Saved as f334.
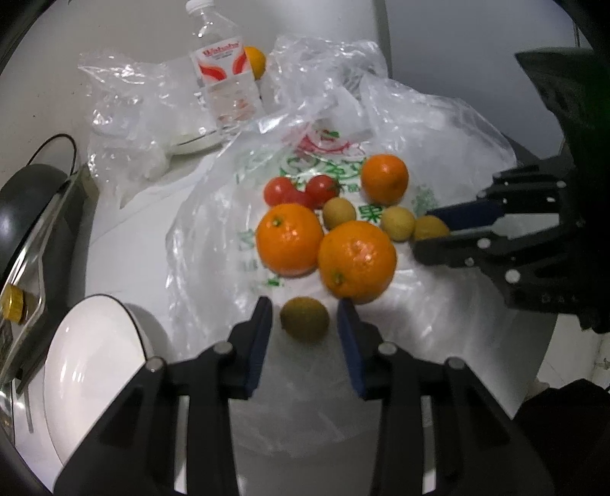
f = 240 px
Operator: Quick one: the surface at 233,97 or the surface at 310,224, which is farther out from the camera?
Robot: The surface at 233,97
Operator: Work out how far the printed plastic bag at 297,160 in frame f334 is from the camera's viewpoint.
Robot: 22.0 centimetres
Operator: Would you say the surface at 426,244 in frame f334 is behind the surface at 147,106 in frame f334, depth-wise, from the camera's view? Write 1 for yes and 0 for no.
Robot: 0
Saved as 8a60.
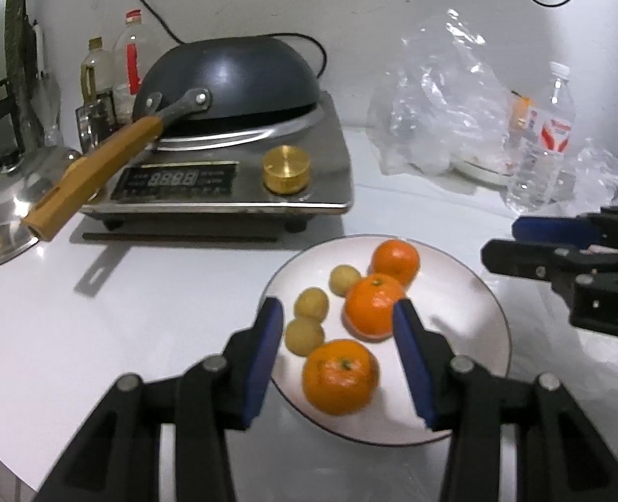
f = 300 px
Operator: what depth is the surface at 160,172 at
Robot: 26.0 centimetres
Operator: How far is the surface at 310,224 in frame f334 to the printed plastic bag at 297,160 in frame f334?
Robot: 10.7 centimetres
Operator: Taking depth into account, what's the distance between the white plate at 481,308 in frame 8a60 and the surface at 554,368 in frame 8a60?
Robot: 9.1 centimetres
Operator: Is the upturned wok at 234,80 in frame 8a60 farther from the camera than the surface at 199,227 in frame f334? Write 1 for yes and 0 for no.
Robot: 1
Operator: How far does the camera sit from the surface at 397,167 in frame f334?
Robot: 16.3 centimetres
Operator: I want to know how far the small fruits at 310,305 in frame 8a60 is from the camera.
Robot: 20.7 centimetres
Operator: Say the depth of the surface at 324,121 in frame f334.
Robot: 20.2 centimetres
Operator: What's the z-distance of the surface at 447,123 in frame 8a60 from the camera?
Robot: 32.9 centimetres
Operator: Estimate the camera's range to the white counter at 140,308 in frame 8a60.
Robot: 23.1 centimetres
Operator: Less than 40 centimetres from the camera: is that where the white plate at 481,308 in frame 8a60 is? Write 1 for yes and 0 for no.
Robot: 1
